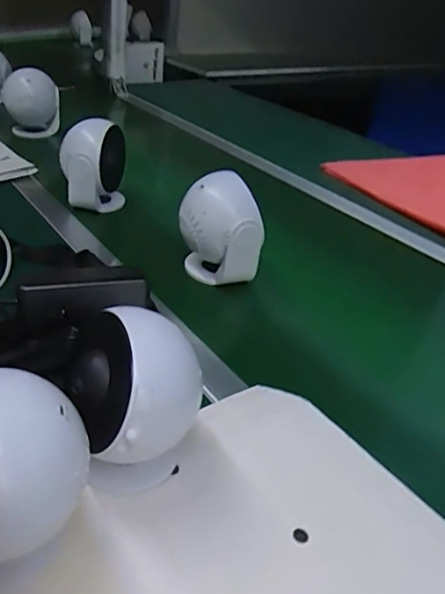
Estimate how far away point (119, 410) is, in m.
0.335
